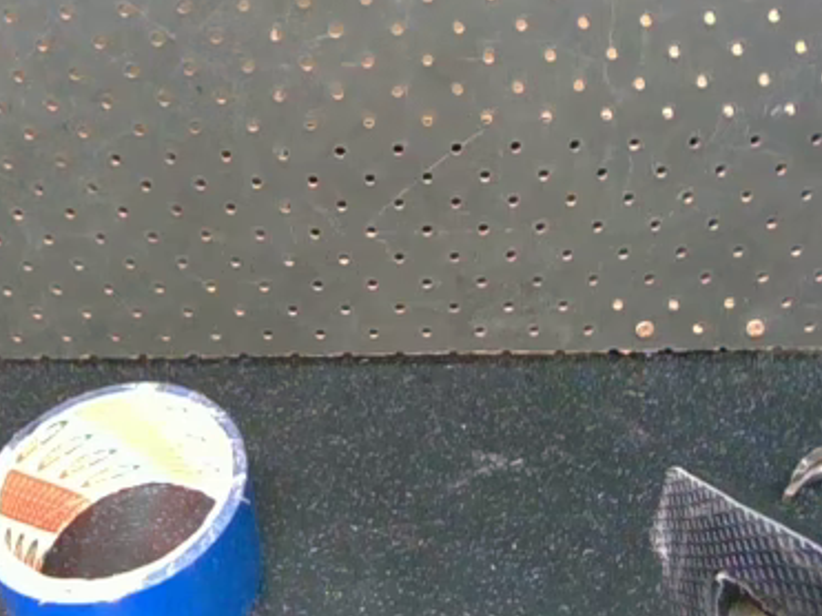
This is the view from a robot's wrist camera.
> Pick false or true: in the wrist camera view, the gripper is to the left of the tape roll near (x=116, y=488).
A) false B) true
A
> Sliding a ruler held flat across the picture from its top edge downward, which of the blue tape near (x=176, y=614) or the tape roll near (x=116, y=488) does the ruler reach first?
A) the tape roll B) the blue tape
A
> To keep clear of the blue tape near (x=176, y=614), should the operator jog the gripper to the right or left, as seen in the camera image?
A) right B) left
A
